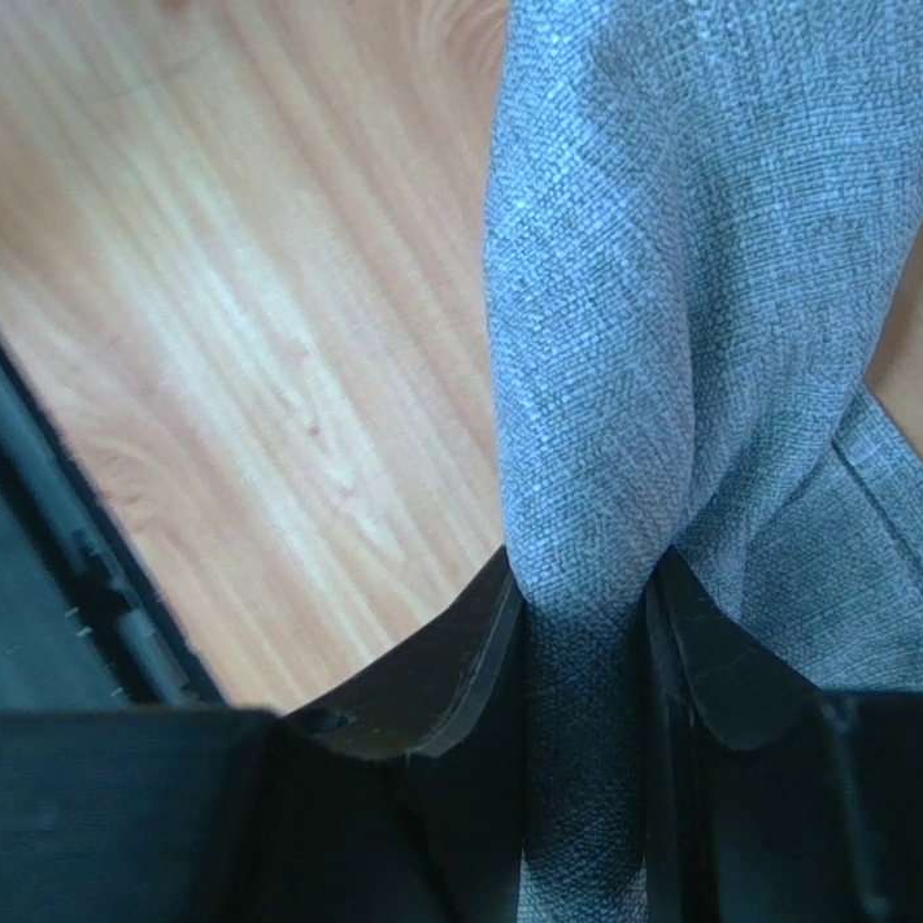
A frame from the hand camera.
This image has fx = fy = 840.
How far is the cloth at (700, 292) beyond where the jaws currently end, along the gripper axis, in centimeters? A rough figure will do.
Around 1 cm forward.
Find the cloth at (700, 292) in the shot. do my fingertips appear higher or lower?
In the shot, the fingertips appear lower than the cloth at (700, 292).
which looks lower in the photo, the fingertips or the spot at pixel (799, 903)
In the photo, the spot at pixel (799, 903) appears lower than the fingertips.
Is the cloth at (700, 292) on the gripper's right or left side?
The answer is right.
